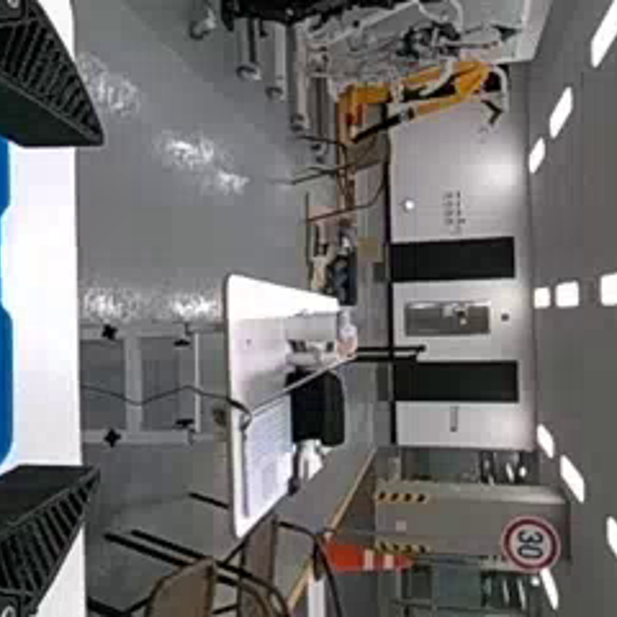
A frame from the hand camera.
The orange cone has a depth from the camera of 15 ft.
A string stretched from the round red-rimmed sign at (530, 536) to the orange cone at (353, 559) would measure 5 ft.
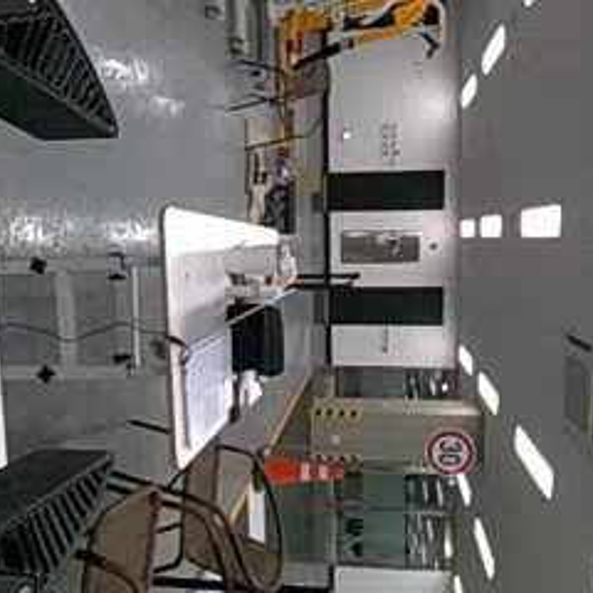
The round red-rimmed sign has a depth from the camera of 16 ft.
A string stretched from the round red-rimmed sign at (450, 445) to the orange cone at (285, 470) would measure 5 ft.
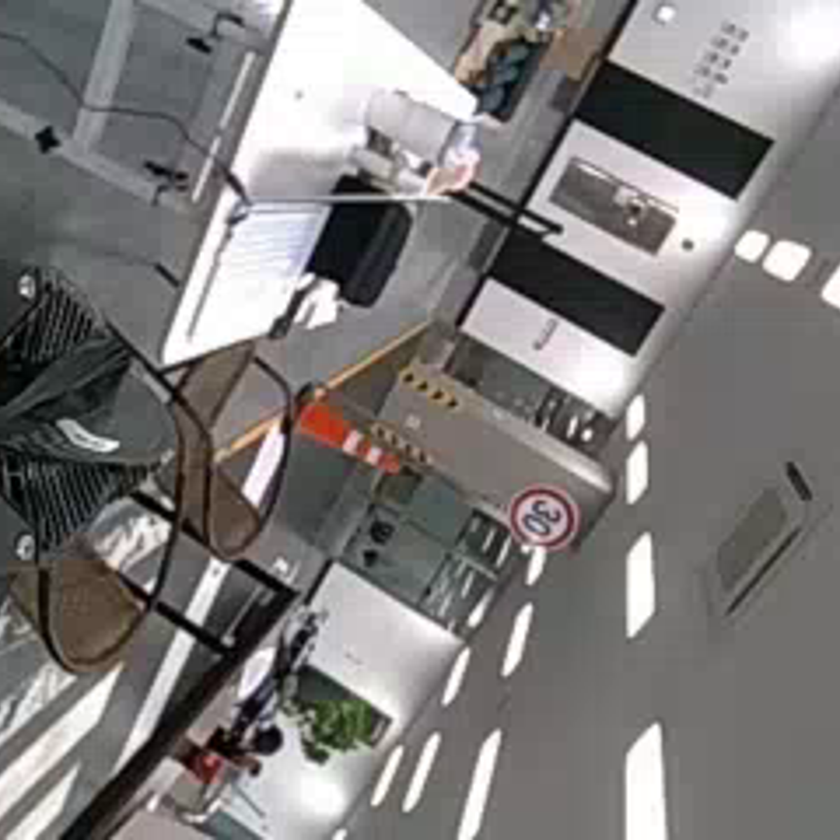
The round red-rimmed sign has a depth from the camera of 16 ft.
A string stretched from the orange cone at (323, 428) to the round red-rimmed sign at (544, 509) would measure 5 ft.
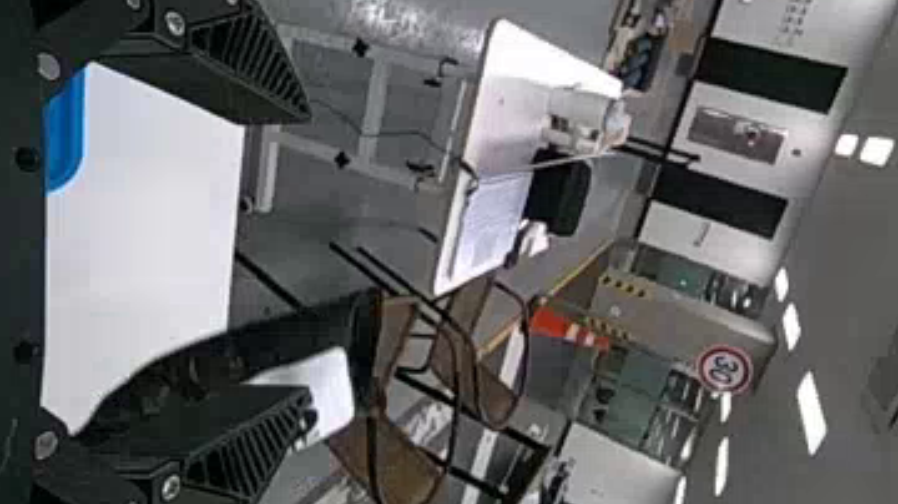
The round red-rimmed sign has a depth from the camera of 15 ft.
